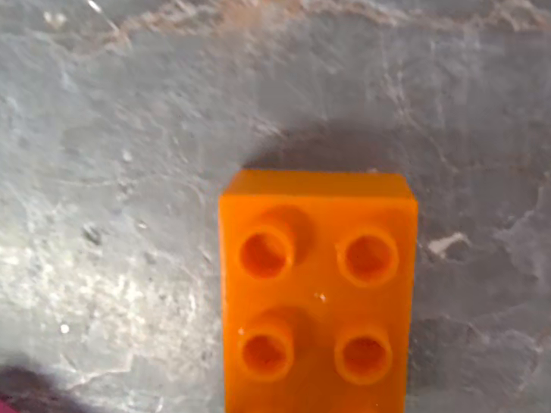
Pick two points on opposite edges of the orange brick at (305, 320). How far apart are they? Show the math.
Actual size ≈ 3.1 cm
Opposite edges: (221, 317), (409, 324)
Size in pixels = sqrt((409 - 221)^2 + (324 - 317)^2) = 188 px
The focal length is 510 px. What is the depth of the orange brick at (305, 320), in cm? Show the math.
Distance from the camera = focal length * actual size / size in pixels = 510 * 3.1 / 188 = 8.4 cm
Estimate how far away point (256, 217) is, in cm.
8.1
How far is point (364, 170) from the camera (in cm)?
9.9
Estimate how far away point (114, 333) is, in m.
0.109
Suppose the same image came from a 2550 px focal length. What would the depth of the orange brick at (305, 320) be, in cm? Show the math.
Distance from the camera = focal length * actual size / size in pixels = 2550 * 3.1 / 188 = 42.0 cm
